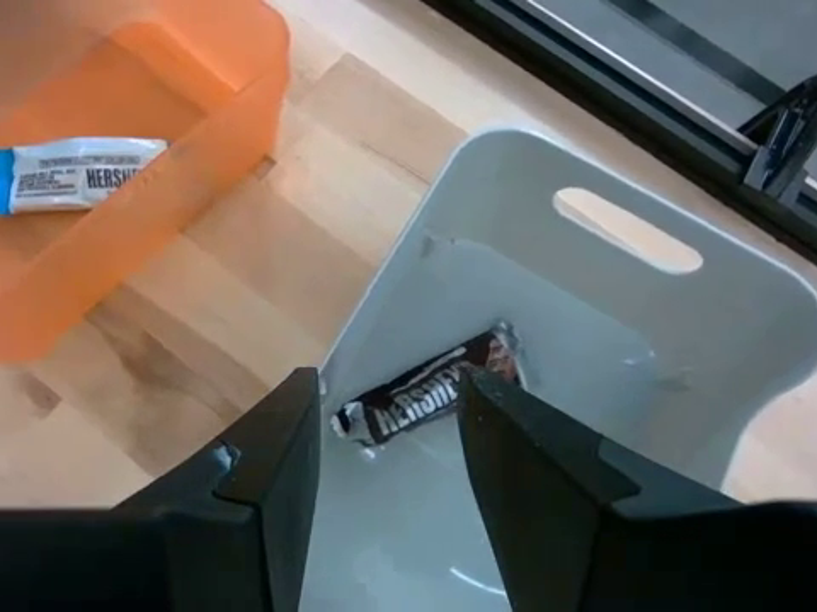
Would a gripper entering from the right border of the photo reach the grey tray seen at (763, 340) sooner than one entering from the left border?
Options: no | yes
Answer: yes
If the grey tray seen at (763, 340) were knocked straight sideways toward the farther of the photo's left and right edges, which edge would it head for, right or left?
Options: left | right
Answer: left
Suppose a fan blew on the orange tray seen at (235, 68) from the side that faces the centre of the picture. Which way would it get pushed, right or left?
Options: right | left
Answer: left
